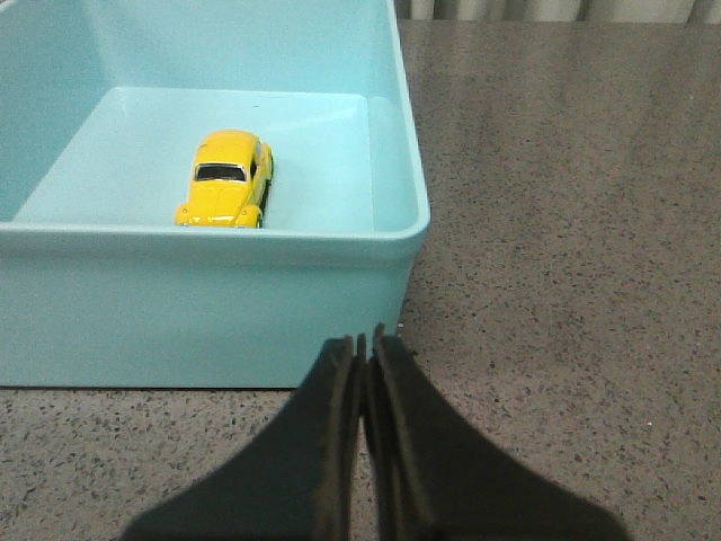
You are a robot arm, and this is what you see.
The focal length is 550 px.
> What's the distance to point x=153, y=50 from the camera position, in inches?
approximately 18.0 inches
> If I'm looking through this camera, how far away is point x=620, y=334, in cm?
approximately 29.2 centimetres
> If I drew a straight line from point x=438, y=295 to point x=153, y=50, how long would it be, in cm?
approximately 32.1 centimetres
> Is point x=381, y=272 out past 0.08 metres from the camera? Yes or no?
yes
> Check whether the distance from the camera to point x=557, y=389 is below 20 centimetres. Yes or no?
no
